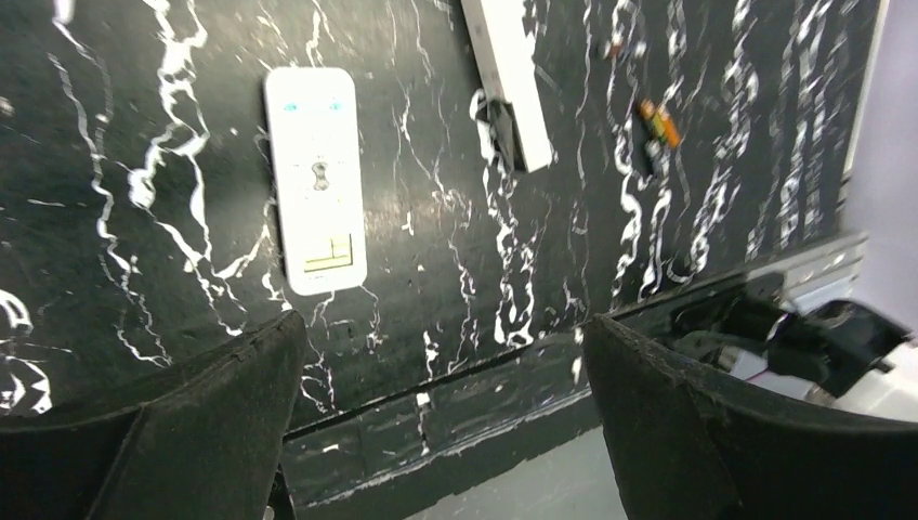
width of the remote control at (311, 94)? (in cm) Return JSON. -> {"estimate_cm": 4.8}
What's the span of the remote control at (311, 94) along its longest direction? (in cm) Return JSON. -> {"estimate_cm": 13.1}
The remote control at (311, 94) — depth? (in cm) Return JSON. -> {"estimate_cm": 25.9}
